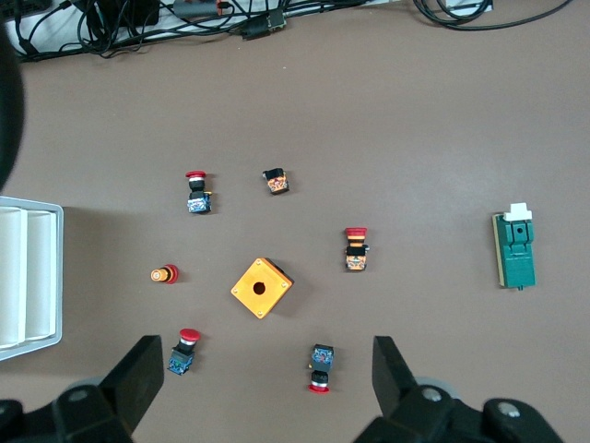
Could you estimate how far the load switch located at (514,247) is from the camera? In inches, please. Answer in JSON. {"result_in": 22.6}
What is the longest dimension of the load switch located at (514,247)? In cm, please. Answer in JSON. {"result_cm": 13.6}
